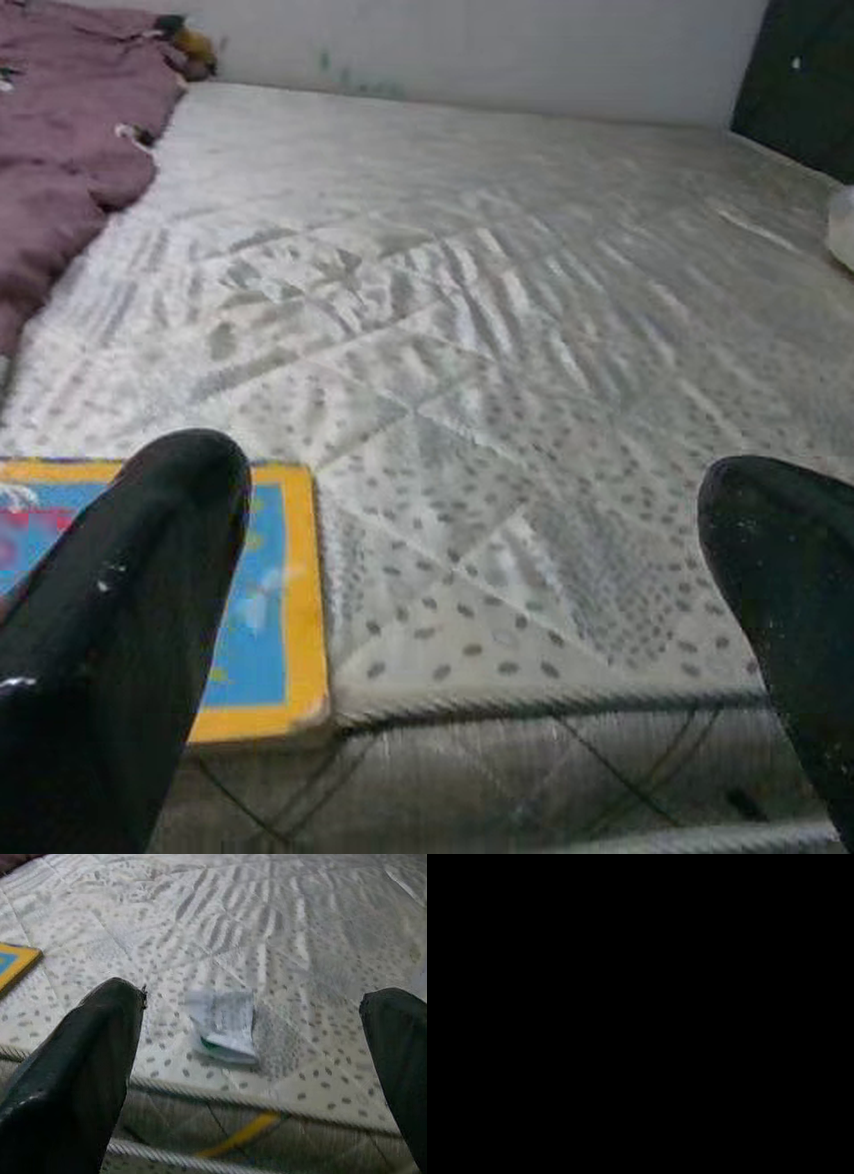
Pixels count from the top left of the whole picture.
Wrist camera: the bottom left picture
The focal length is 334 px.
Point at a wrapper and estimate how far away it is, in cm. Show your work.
Position in the image: (224, 1024)
Opposite edges: (218, 990), (223, 1060)
Size in pixels = √((223 - 218)² + (1060 - 990)²) = 70 px
Physical size ≈ 7.4 cm
Depth = focal length × physical size / size in pixels = 334 × 7.4 / 70 = 35.3 cm
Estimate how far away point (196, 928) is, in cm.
51.4
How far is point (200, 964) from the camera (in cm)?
44.1
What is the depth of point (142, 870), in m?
0.674
